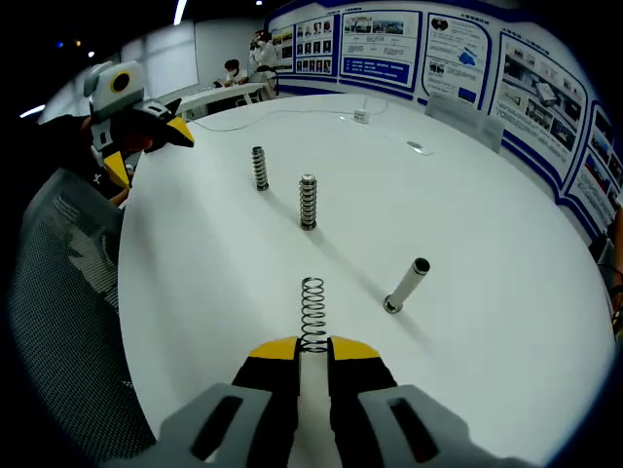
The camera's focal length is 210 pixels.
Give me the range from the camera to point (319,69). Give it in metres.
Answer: 2.378 metres
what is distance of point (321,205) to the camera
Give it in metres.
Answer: 0.237 metres
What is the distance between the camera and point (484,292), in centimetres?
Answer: 15.8 centimetres
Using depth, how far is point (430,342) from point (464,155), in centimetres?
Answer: 54.6 centimetres
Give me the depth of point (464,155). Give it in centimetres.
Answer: 42.8 centimetres
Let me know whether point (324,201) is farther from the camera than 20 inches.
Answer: no
